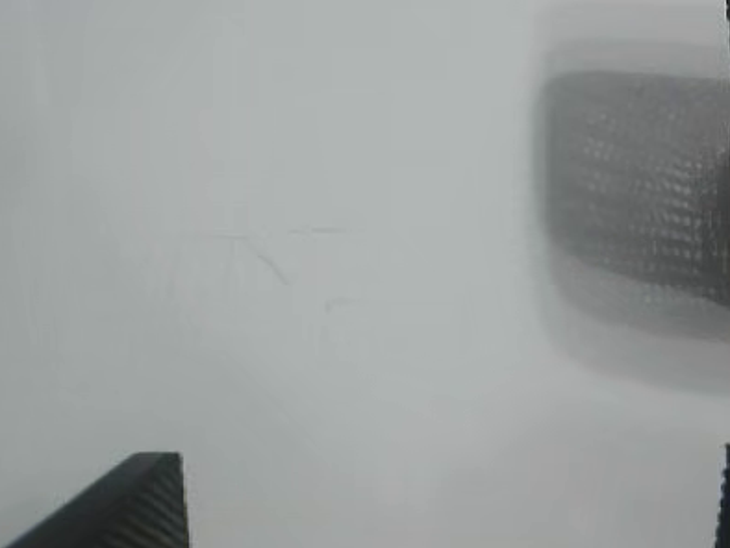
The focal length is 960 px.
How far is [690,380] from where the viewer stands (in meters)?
0.405

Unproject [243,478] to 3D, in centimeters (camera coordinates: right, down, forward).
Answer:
(-4.7, 8.0, 38.0)

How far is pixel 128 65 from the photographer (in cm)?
53.7

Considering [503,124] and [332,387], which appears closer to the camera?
[332,387]

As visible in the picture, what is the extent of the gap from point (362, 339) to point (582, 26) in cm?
25.9

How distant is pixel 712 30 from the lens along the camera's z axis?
55.9 cm

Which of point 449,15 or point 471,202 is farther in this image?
point 449,15

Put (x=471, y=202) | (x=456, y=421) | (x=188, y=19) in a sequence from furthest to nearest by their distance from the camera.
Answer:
(x=188, y=19), (x=471, y=202), (x=456, y=421)

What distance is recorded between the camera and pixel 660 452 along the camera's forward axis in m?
0.384

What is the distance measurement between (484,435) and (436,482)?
0.029 meters

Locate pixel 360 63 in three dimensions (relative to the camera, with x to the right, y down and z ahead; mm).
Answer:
(-2, -117, 540)

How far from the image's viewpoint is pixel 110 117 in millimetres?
512

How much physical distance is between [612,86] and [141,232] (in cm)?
26.5

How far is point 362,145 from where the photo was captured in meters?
0.500

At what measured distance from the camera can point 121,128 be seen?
0.507m

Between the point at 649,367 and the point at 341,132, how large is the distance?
203 mm

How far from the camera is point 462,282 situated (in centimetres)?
44.1

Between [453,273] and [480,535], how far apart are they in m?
0.131

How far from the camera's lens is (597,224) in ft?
1.520

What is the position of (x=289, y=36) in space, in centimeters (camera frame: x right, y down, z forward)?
(-4.2, -13.5, 55.5)

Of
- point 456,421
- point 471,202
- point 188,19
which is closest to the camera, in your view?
point 456,421

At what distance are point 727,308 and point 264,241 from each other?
0.219 m
